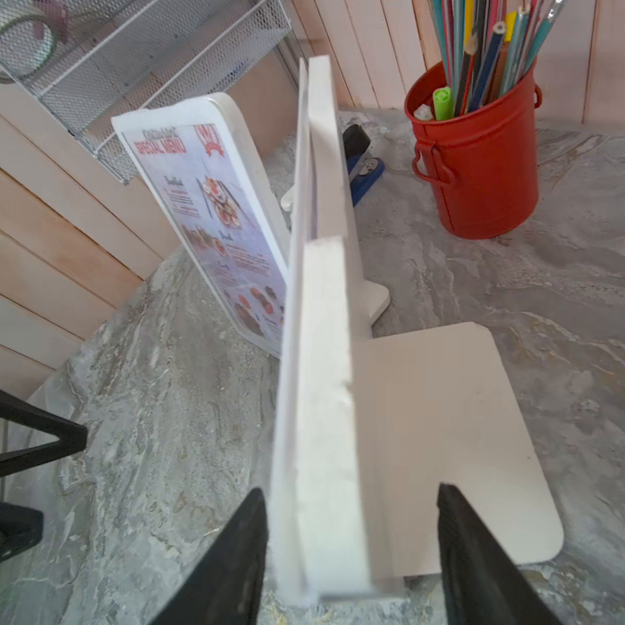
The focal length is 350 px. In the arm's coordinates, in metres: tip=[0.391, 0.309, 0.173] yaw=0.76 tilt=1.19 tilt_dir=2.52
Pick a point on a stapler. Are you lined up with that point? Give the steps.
Stapler: at (363, 167)
Spot straight below the gripper: (357, 507)
Offset right in the image ≈ -0.052 m
Offset up in the image ≈ 0.391 m
Image right, in the arm's axes = (cos(yaw), sin(yaw)) = (cos(0.76), sin(0.76)) = (0.725, 0.689)
Image up, in the arm's axes = (-sin(yaw), cos(yaw)) = (-0.689, 0.725)
Move = offset right × image right + offset up × image up = -0.052 × (0.725, 0.689) + 0.391 × (-0.689, 0.725) = (-0.307, 0.248) m
Target = tip + move = (0.391, 0.309) + (-0.307, 0.248) = (0.084, 0.557) m
Distance to move = √((-0.307)² + 0.248²) = 0.395 m
Lined up (within 0.02 m)? 0.395 ≥ 0.02, so no
